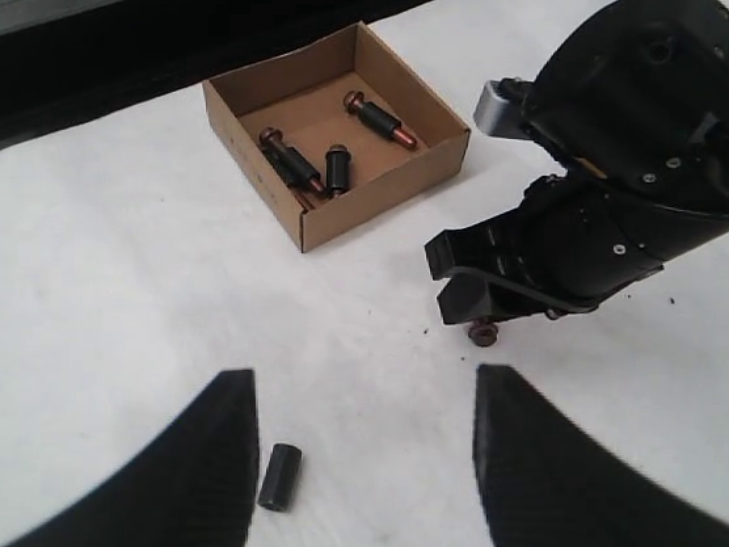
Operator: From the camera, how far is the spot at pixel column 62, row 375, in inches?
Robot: 16.1
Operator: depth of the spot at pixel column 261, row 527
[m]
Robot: 0.370
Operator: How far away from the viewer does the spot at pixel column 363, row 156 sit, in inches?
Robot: 20.4
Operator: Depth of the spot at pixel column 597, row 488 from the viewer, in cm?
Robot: 7.8
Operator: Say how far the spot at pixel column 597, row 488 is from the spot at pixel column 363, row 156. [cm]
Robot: 45.6
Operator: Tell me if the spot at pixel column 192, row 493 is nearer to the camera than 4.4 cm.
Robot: No.
